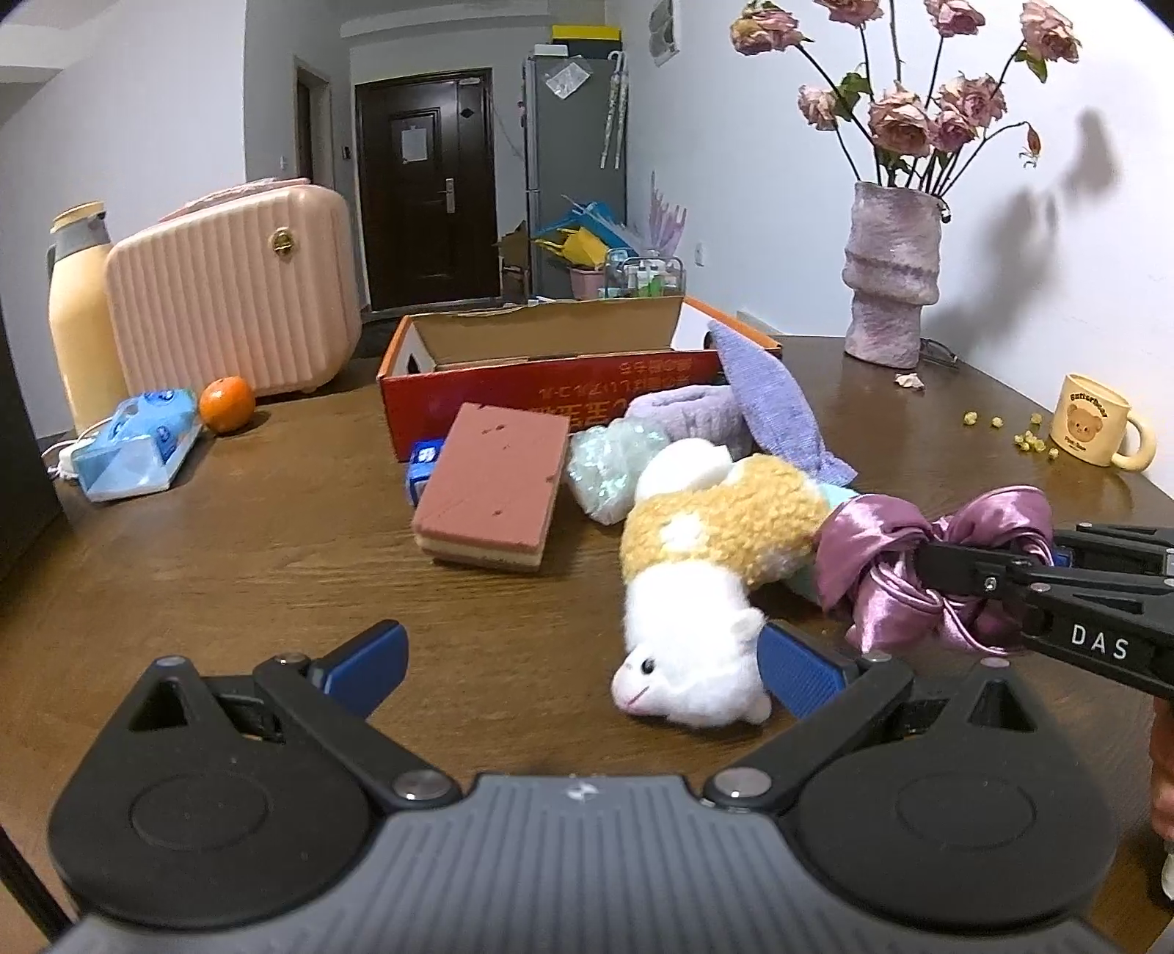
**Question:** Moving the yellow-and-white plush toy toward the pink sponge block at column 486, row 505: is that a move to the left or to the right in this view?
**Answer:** left

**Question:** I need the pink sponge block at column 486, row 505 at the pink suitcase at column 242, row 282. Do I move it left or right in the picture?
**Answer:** left

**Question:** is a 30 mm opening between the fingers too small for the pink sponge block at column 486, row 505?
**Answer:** Yes.

